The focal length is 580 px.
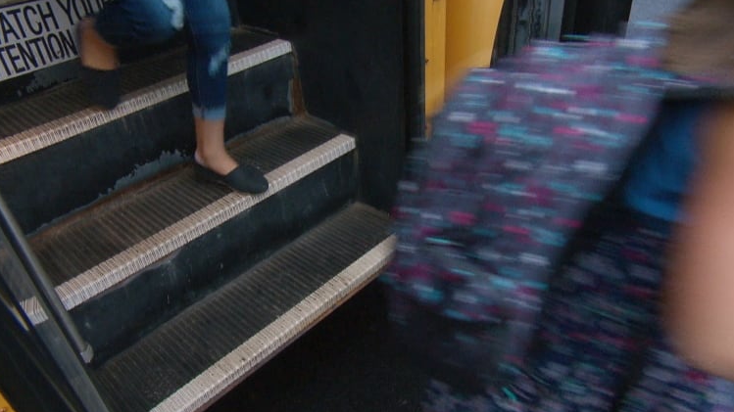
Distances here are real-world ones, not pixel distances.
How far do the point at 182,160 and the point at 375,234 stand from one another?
2.32 feet

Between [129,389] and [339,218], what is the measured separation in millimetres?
905

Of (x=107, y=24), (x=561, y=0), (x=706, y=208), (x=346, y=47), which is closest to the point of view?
(x=706, y=208)

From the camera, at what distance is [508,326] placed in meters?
0.58

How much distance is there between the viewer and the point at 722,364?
1.67ft

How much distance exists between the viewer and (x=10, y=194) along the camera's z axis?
5.16ft

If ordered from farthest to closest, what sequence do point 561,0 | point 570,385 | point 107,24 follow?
point 561,0
point 107,24
point 570,385

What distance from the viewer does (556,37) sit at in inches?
93.1

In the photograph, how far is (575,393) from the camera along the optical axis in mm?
731

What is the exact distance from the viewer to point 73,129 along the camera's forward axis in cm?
165

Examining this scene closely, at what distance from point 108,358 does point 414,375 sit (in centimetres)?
93

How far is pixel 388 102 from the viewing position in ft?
6.26

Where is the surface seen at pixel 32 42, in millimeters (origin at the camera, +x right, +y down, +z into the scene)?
(-1049, -514, 1816)

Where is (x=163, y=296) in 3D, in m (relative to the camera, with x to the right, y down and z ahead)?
(-0.60, 0.27, 1.70)

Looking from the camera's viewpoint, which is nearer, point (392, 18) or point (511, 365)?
point (511, 365)

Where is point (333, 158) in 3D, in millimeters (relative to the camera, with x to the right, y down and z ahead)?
(-116, -168, 2017)

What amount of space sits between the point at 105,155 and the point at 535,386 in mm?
1467

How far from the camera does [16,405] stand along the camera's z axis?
3.85 ft

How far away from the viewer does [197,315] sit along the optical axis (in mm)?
1763

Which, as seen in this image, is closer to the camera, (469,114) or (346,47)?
(469,114)

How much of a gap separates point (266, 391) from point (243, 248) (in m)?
0.47
